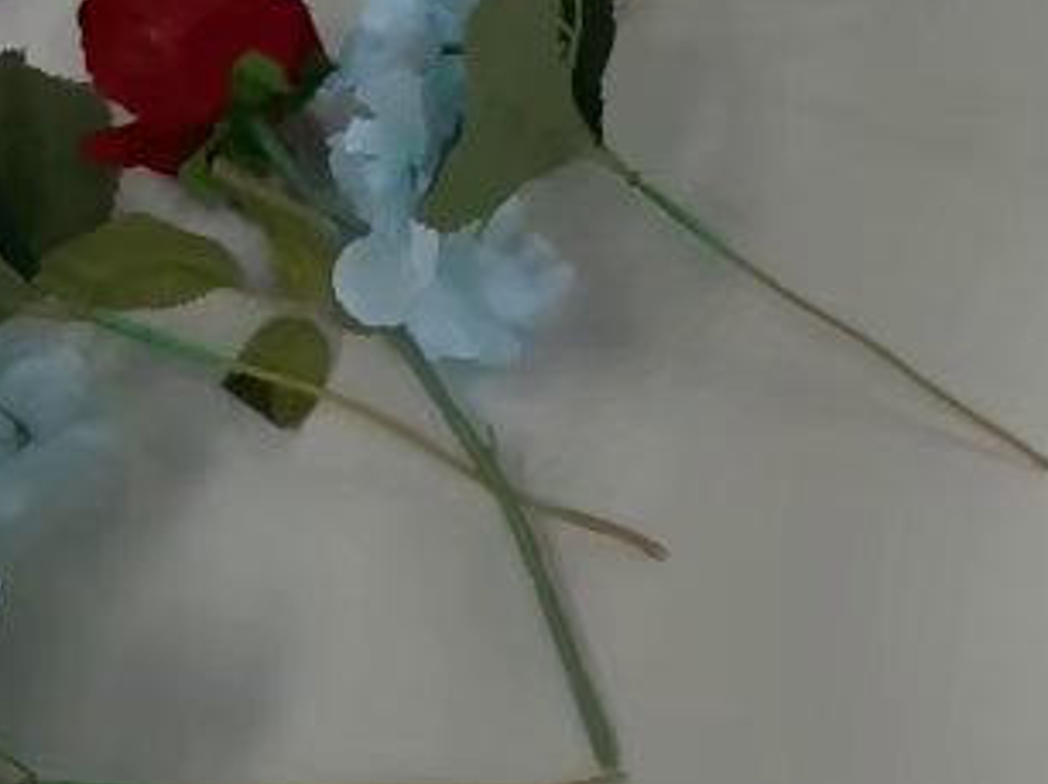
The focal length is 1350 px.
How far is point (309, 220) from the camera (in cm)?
44.1
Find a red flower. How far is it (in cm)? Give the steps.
Position in the image: (169, 32)
Edges: (88, 56), (321, 43)
Apparent span = √((321 - 88)² + (56 - 43)²) = 233 px
Physical span ≈ 7.4 cm
Depth = focal length × physical span / apparent span = 1350 × 7.4 / 233 = 42.9 cm
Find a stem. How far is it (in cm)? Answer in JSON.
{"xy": [707, 237], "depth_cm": 48.8}
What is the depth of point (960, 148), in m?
0.530
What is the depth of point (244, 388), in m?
0.455
